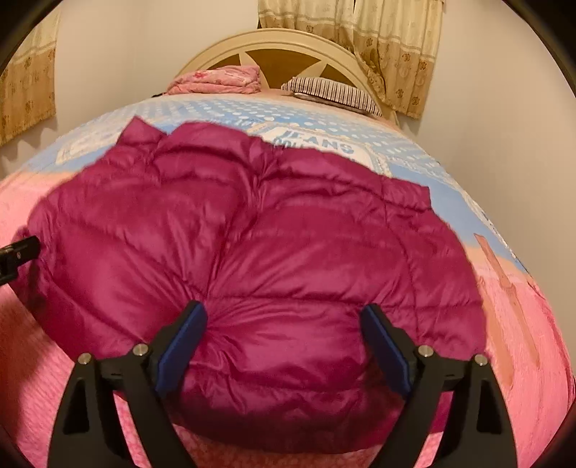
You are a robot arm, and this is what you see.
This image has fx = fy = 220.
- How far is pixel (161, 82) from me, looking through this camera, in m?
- 1.311 m
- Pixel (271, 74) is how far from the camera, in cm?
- 124.6 cm
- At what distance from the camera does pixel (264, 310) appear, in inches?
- 4.5 in
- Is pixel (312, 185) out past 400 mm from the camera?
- no
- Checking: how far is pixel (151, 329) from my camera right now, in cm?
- 9.3 cm
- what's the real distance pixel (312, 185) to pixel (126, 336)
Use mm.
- 178 mm
